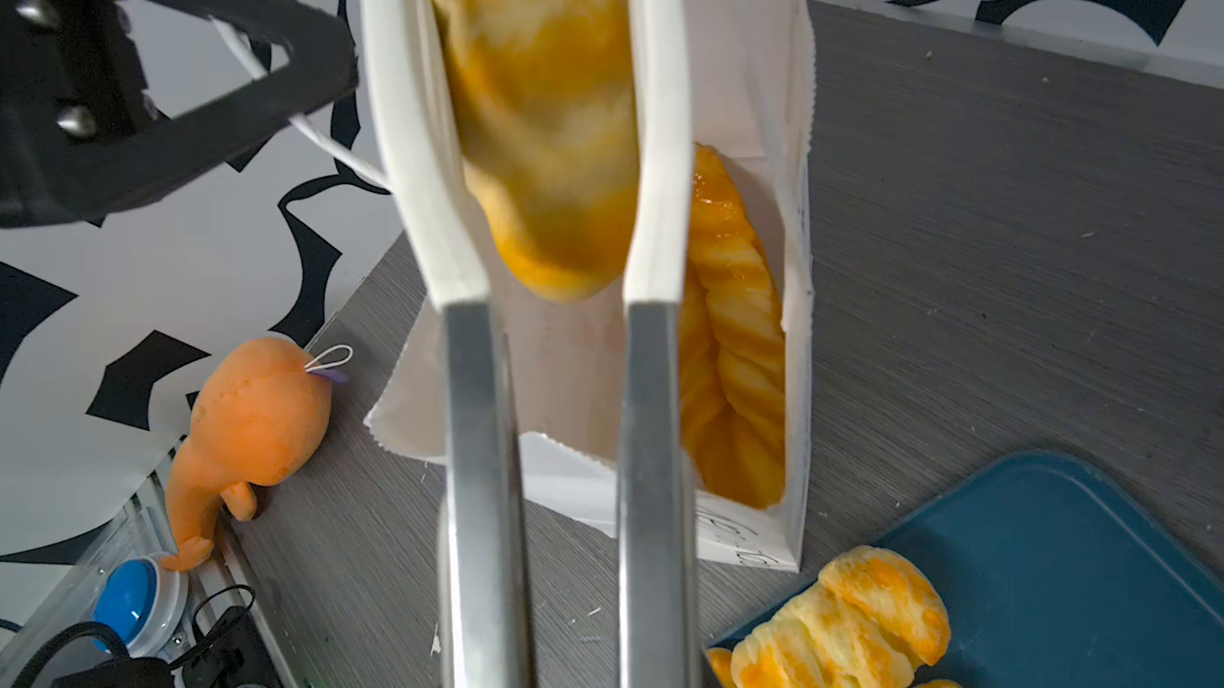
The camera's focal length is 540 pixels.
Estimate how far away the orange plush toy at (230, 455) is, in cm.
44.5
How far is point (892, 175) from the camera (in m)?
0.401
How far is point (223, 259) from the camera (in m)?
0.540
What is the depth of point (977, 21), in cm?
43.3
